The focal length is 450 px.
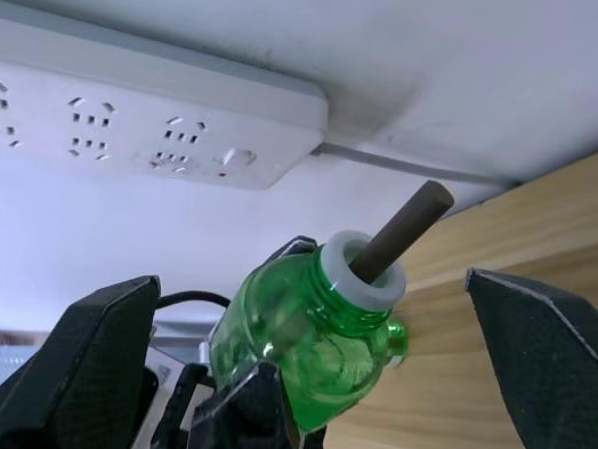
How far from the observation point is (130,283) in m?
0.10

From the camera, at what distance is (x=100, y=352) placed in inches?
2.62

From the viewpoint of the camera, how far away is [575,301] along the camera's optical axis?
0.248ft

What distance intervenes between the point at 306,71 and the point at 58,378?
206mm

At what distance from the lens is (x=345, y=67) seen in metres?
0.23

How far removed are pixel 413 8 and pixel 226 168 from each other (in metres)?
0.13

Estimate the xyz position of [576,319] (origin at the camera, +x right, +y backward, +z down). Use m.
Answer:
(0.044, -0.071, 0.015)

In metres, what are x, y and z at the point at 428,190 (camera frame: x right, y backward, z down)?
(0.032, -0.114, -0.008)

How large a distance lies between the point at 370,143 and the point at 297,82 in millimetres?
91

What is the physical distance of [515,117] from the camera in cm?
28.3

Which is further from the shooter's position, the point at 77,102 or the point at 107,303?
the point at 77,102

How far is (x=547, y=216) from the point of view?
0.31 meters

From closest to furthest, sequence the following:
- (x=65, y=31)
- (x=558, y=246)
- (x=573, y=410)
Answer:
1. (x=573, y=410)
2. (x=65, y=31)
3. (x=558, y=246)

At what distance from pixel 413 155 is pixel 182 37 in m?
0.18

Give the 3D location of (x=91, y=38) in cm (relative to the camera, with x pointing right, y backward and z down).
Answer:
(-8.8, -18.7, -7.9)

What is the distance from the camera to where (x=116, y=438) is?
0.07m

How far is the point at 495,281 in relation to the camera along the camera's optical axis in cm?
9.3

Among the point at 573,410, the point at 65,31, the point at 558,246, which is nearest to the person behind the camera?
the point at 573,410

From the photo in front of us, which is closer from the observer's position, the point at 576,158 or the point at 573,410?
the point at 573,410

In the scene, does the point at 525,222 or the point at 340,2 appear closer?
the point at 340,2

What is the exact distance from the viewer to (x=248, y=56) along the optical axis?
0.22 m

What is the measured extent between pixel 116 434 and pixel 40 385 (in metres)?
0.02

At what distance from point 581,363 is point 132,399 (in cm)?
7.6
